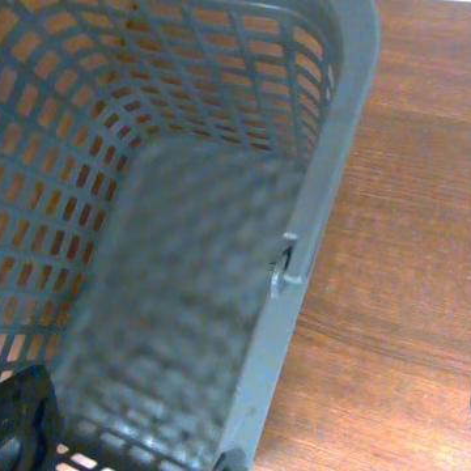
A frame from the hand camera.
Input: To point the jaws dead-on at the grey basket at (x=37, y=100), how much should they move horizontally and vertically in the gripper's frame? Round it.
Output: Left by 20 cm and up by 2 cm.
